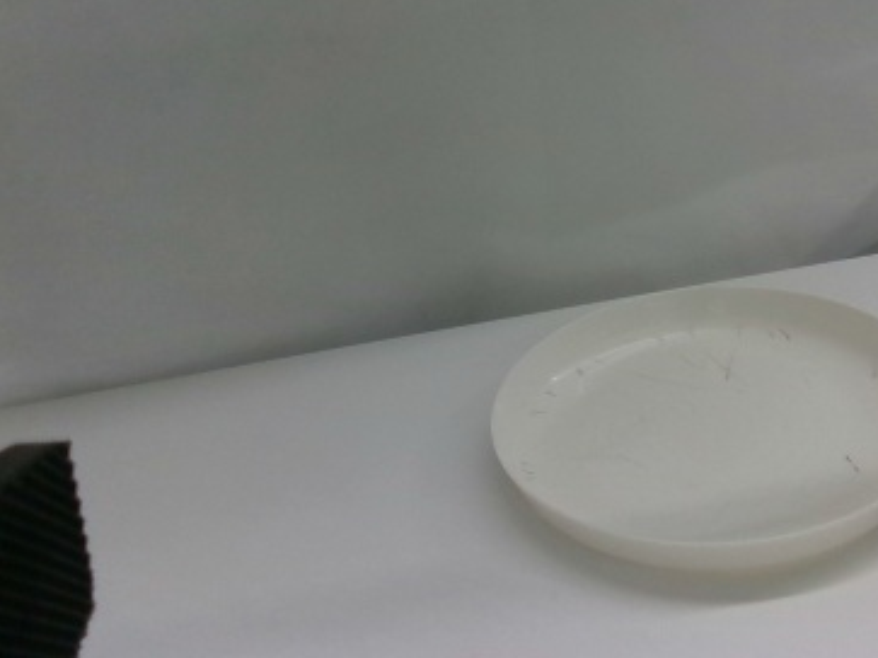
Q1. Tell me whether the jaws would still fall short of the white bowl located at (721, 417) once pushed 700 mm along their axis. Return a boolean.
A1. false

Q2. Please report the left/right offset of the white bowl from the gripper. Answer in a sentence.
A2. I'd say 88 mm right.

